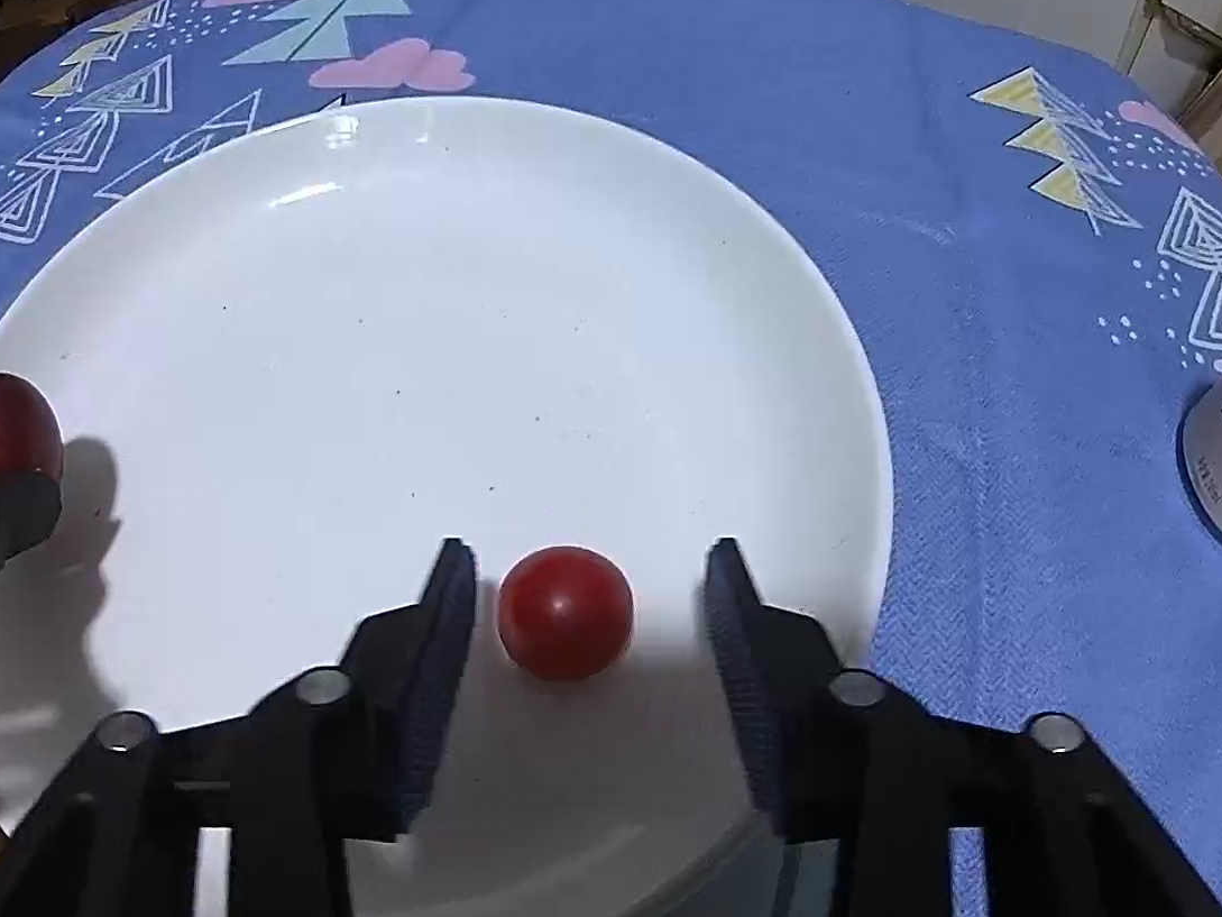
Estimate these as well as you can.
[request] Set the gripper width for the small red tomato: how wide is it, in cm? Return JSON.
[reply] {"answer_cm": 2.7}
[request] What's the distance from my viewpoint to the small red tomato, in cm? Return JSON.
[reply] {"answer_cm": 12.7}
